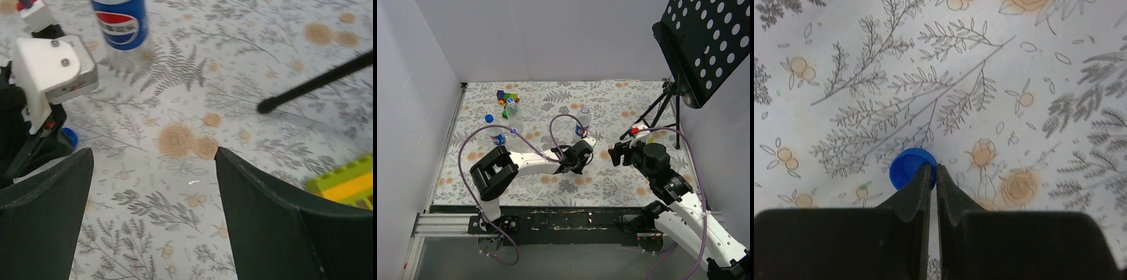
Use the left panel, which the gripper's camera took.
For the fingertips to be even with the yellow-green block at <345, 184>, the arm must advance 48 millimeters.
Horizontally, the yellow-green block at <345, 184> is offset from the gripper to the right.
